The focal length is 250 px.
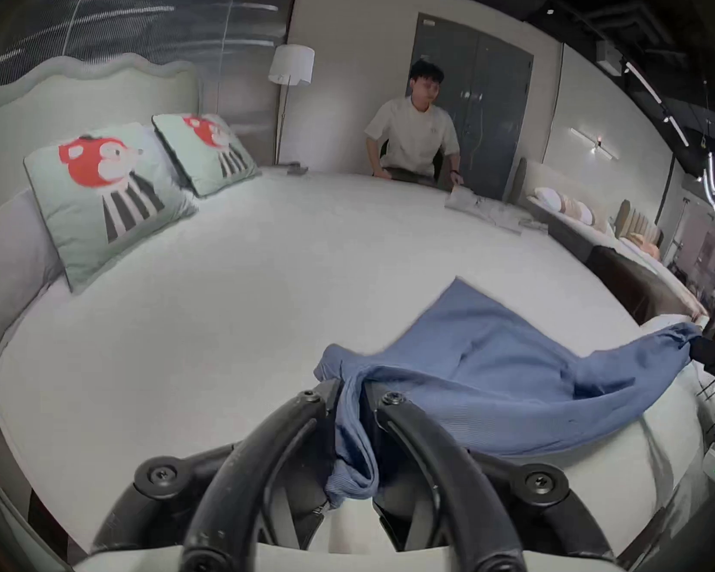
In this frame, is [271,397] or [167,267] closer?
[271,397]

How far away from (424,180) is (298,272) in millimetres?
1315

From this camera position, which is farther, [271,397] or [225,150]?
[225,150]

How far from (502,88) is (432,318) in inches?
122.64

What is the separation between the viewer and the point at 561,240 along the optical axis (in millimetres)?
1689

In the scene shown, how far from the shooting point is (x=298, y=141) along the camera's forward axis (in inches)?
90.77

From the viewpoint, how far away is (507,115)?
202.2 cm

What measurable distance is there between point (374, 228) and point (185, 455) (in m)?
0.58

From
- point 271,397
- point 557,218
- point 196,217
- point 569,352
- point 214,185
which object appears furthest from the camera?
point 557,218

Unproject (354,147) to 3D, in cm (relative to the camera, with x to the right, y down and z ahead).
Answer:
(-3.1, -148.5, 235.8)

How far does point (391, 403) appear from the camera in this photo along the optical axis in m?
0.09

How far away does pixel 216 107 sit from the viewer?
3.950ft

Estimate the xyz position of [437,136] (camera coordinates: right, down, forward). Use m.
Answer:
(0.490, -0.914, 1.277)

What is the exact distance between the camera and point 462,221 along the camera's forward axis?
31.24 inches

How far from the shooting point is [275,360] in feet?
0.88

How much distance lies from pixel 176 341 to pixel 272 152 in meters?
2.55

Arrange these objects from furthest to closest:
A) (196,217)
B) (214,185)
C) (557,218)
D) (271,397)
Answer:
(557,218) → (214,185) → (196,217) → (271,397)

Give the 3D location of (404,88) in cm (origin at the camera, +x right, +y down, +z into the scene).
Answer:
(49.2, -207.3, 199.4)

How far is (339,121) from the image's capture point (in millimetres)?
2198

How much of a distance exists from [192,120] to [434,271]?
1.00 m

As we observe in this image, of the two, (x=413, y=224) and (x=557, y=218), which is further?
(x=557, y=218)

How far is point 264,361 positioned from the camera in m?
0.26

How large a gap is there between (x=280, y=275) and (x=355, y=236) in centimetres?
22.5
